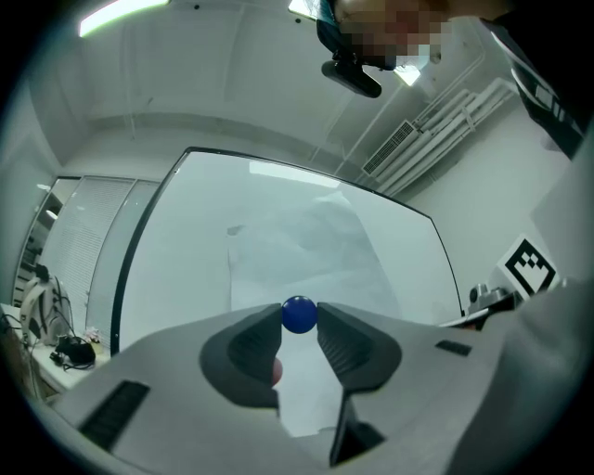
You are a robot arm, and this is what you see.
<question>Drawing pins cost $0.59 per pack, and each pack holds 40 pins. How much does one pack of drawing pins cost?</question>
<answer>One pack of drawing pins costs $0.59.</answer>
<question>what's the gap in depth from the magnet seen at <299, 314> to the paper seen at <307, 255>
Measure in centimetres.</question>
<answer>15.3</answer>
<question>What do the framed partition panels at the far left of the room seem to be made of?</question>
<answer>Glass</answer>
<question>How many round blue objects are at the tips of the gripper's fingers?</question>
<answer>One</answer>
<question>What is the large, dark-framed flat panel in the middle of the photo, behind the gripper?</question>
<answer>A whiteboard</answer>
